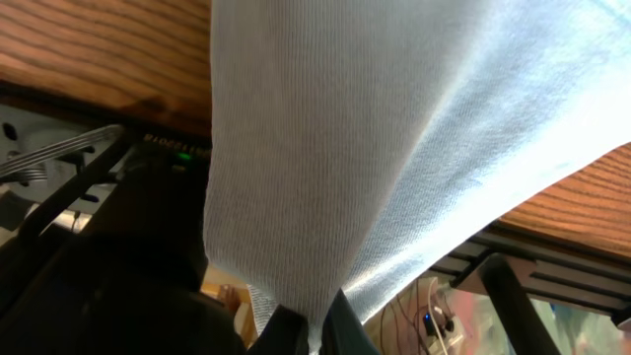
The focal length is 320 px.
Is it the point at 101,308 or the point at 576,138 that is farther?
the point at 576,138

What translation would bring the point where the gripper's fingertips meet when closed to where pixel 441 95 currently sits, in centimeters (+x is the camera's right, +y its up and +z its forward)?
(7.1, 8.0, 8.4)

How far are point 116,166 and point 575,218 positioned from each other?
32.6 centimetres

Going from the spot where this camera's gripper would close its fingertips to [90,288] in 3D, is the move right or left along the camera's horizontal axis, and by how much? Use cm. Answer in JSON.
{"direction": "left", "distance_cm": 6.5}

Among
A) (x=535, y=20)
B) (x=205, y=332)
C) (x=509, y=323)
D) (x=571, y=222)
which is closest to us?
(x=205, y=332)

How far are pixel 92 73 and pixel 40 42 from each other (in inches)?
1.04

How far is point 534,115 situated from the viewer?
194 millimetres

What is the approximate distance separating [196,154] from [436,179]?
5.83 inches

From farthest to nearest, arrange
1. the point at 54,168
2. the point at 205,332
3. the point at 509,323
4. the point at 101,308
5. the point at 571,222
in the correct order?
1. the point at 571,222
2. the point at 509,323
3. the point at 54,168
4. the point at 205,332
5. the point at 101,308

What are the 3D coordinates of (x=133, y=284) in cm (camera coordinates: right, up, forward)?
(-6.0, -3.5, 10.5)

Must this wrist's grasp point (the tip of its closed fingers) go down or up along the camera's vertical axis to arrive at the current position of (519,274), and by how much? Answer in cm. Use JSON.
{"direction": "down", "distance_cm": 4.4}

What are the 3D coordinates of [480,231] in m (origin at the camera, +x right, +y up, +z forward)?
(0.122, -0.039, 0.237)

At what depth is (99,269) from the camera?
9.9cm

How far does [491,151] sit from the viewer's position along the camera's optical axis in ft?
0.663

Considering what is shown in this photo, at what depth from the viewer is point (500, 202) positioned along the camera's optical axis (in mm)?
228

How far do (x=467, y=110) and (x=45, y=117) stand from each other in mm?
236

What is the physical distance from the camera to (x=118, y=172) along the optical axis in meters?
0.171

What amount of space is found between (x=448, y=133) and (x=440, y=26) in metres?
0.062

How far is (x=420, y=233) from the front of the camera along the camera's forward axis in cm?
21.8

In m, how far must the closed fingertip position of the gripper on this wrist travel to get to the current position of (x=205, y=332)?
0.048

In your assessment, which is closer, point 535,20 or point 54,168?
point 535,20

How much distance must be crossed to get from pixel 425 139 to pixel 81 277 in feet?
0.576

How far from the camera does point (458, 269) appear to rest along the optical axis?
0.857 ft

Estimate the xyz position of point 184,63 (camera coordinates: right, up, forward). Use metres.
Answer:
(-0.074, 0.065, 0.179)

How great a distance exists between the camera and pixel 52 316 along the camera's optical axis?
0.274 ft

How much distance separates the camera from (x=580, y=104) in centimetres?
19.2

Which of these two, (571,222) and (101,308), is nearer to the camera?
(101,308)
